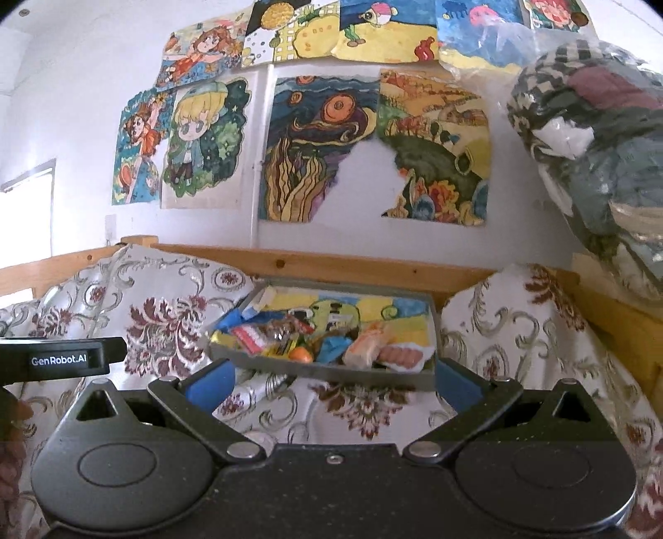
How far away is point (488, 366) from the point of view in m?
0.389

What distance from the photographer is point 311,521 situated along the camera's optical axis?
0.038 meters

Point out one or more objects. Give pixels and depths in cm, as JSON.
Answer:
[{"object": "shallow grey tray", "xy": [315, 370], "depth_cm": 42.3}, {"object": "blue wrapper", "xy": [334, 346], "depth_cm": 45.1}, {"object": "sausage pack", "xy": [400, 355], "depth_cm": 42.8}, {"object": "wooden rail", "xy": [352, 265], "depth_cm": 63.4}, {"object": "flowered cloth", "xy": [518, 332], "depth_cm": 37.0}, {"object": "small orange ball", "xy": [301, 355], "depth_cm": 43.2}]

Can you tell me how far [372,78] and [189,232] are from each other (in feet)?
1.976

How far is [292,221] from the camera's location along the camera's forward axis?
0.705 m

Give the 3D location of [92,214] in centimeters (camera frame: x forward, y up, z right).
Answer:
(81.6, 24.9, -84.9)

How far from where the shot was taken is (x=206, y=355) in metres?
0.468

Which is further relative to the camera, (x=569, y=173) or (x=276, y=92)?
(x=276, y=92)

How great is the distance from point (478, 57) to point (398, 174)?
1.264 ft

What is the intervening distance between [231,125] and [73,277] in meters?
0.518

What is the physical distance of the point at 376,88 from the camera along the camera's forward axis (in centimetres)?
60.9

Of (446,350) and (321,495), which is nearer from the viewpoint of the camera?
(321,495)

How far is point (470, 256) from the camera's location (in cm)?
65.1

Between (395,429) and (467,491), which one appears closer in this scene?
(467,491)

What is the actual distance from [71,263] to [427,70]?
936 mm

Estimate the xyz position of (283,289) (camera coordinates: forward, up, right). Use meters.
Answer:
(0.662, -0.007, -0.111)

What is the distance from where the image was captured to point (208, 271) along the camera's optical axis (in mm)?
578

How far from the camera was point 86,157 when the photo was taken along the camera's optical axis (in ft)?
2.569
